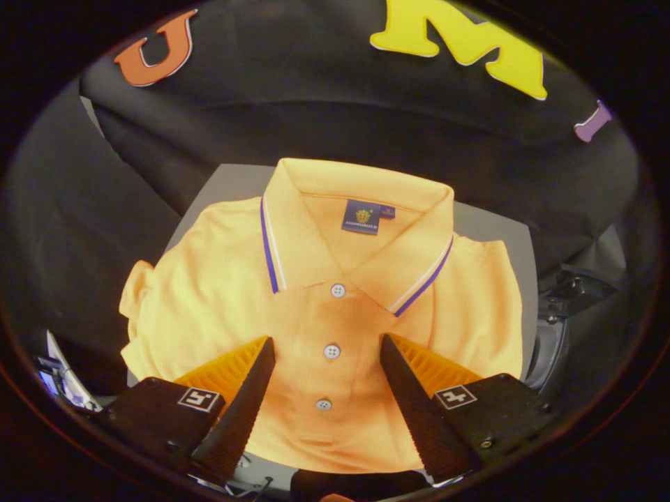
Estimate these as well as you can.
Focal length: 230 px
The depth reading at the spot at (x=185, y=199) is 87.8 cm.
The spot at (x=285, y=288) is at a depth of 14.4 cm.
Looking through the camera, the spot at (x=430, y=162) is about 56.0 cm away.
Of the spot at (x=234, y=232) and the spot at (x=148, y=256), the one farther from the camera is the spot at (x=148, y=256).
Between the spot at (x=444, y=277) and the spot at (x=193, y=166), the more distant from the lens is the spot at (x=193, y=166).
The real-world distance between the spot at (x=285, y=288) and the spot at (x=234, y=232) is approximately 7.5 cm.
